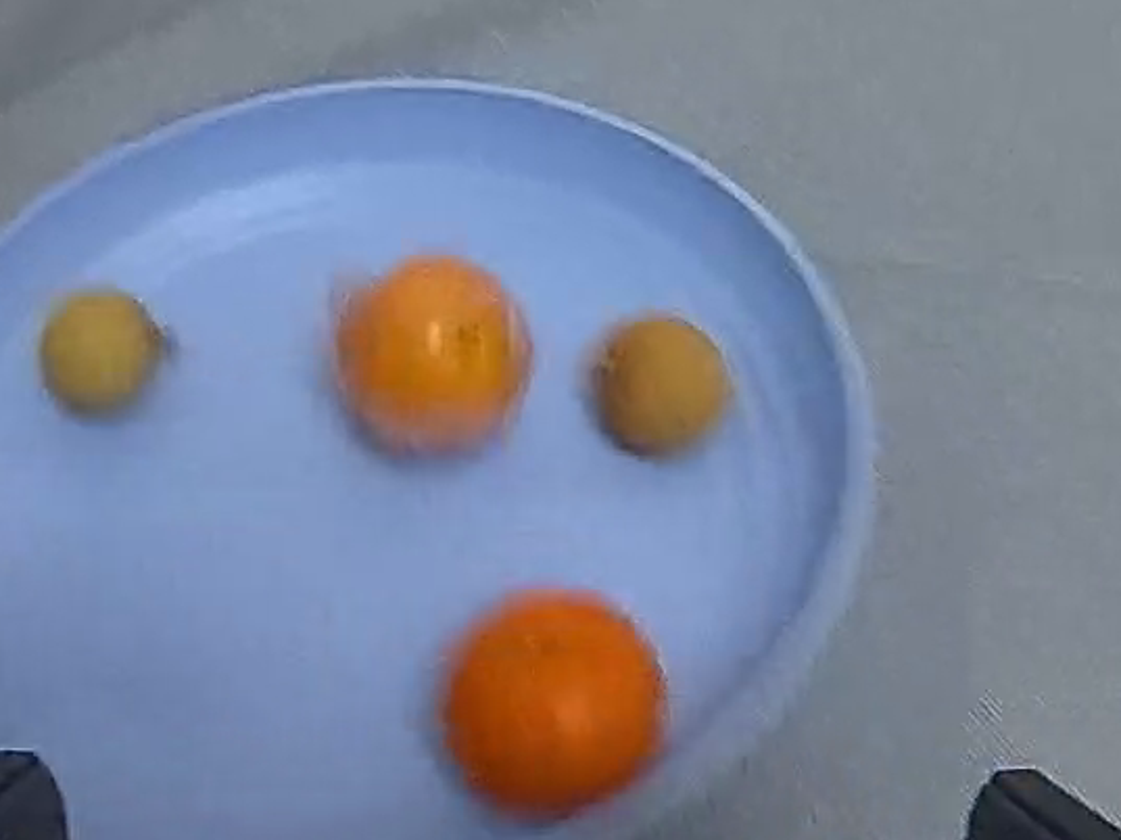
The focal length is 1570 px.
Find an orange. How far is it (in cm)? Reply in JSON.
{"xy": [552, 701], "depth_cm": 24.8}
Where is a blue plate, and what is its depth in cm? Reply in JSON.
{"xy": [216, 607], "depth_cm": 29.4}
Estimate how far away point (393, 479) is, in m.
0.31
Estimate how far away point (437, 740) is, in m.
0.27
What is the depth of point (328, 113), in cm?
35.0
